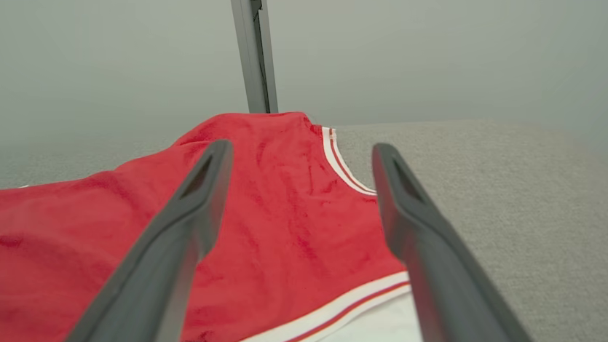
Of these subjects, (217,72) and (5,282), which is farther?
(217,72)

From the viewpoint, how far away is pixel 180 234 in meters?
0.077

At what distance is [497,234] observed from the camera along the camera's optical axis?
288 mm

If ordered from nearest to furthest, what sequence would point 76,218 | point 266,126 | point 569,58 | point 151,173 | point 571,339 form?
1. point 571,339
2. point 76,218
3. point 151,173
4. point 266,126
5. point 569,58

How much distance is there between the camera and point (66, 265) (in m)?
0.263

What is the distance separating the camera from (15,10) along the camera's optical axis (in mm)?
658

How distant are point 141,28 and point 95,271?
1.840 feet

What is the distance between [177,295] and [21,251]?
27.3 cm

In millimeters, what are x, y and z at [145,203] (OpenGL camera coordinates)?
(-135, -27, -308)

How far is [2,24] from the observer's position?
675mm

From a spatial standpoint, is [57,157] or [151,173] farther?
[57,157]

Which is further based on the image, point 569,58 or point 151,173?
point 569,58

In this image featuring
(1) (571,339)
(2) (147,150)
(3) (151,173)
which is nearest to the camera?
(1) (571,339)

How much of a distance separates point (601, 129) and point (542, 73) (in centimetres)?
19.6

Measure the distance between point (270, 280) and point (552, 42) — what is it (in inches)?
26.81

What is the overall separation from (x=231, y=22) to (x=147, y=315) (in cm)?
67.2

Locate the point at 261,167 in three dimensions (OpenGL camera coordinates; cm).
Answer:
(-4.2, 0.4, -34.9)

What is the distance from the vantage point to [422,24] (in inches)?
24.63

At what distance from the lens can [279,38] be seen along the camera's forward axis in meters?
0.664

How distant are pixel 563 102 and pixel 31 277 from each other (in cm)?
85.8

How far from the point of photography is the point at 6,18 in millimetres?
668

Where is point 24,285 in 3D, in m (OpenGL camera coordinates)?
(-0.197, -0.081, -0.255)

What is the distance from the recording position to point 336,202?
31.2cm
